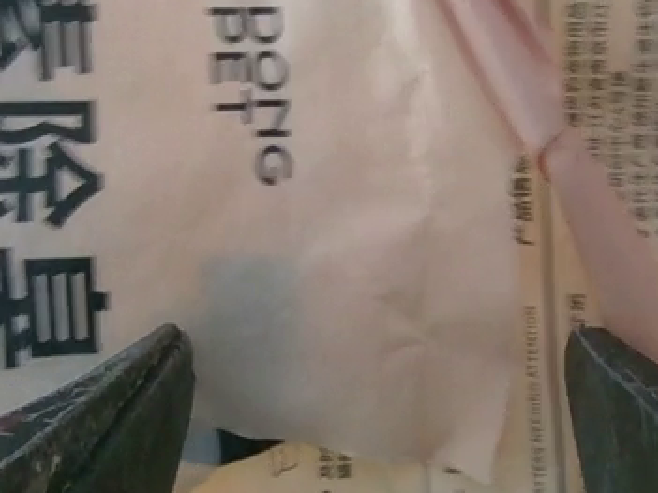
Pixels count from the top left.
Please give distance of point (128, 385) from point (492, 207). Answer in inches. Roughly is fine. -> 3in.
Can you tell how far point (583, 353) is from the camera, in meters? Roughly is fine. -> 0.13m.
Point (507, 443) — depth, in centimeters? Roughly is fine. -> 15cm.
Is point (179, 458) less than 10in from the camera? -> Yes.
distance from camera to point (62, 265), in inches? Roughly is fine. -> 5in.
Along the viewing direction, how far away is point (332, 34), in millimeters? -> 141mm.
